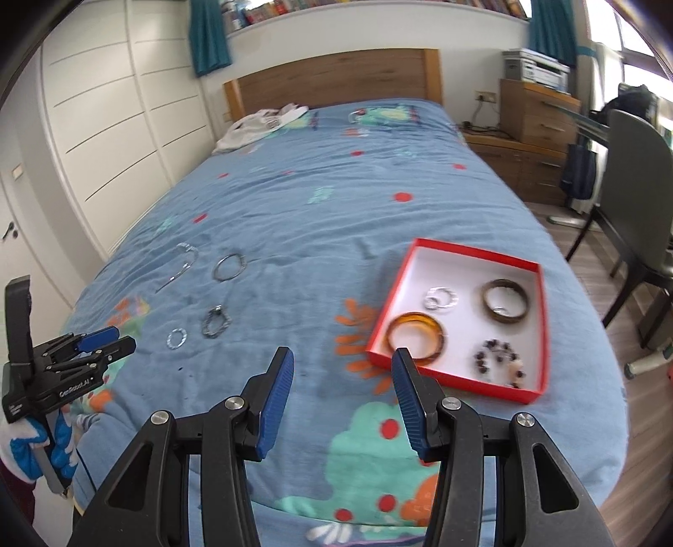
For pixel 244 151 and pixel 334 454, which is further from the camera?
pixel 244 151

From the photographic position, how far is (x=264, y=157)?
0.965 m

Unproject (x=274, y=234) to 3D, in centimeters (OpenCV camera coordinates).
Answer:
(-13.7, -10.7, 50.3)

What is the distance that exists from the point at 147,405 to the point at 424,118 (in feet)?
5.016

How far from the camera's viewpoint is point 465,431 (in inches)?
2.37

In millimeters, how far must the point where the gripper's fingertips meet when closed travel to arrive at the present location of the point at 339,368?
174

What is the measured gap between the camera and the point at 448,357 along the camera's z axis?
11.00 inches

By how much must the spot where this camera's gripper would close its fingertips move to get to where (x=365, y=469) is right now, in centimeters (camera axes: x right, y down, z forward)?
(2.2, 14.2, 7.9)

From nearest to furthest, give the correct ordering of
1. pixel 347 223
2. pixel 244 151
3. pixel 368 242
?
pixel 368 242 → pixel 347 223 → pixel 244 151

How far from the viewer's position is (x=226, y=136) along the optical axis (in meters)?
1.362

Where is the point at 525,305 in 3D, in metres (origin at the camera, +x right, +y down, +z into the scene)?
(0.254, 0.026, 0.296)

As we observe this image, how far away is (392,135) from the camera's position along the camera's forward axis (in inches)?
38.96

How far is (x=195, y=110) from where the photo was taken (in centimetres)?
144.9

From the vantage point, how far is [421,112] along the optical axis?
1.121 m

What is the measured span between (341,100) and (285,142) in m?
0.699

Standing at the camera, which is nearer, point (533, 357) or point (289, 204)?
point (533, 357)

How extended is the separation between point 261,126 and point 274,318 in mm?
1395

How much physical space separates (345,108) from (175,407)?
1.551m

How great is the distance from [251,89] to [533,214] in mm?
2147

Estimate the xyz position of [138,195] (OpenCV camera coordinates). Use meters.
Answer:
(-1.194, -0.537, 1.099)

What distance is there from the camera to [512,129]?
3.974 ft

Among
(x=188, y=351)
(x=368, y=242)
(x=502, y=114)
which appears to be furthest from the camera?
(x=502, y=114)

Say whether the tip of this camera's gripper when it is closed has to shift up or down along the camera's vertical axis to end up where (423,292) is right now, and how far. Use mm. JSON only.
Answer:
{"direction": "up", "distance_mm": 29}

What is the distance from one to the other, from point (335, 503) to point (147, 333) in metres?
0.422

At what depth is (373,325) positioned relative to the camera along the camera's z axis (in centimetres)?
32.5

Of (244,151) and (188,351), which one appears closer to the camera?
(188,351)

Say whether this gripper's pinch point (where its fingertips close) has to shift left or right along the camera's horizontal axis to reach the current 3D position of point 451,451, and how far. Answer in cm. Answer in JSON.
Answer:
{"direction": "right", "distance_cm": 2.8}
